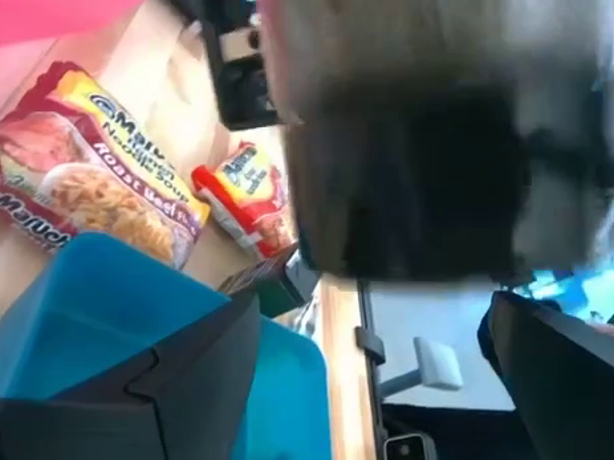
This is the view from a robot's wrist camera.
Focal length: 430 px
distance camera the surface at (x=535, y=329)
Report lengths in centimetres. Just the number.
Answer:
8.3
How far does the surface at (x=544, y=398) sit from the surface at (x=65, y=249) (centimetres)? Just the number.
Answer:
18.8
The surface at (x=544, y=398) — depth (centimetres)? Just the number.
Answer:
8.0
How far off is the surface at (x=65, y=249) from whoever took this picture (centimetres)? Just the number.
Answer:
19.2
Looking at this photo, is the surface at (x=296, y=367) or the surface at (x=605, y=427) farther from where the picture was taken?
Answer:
surface at (x=296, y=367)
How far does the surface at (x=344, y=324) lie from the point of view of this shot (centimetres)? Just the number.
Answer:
48.8
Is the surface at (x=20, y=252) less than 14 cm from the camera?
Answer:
no
